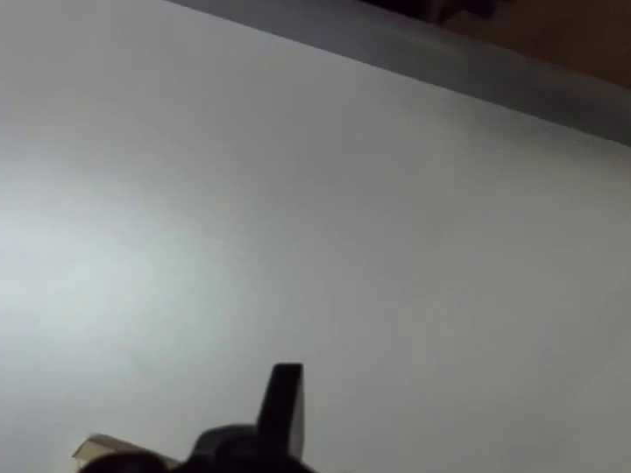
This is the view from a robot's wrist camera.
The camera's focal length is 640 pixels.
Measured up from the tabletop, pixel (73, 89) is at 0.0cm.
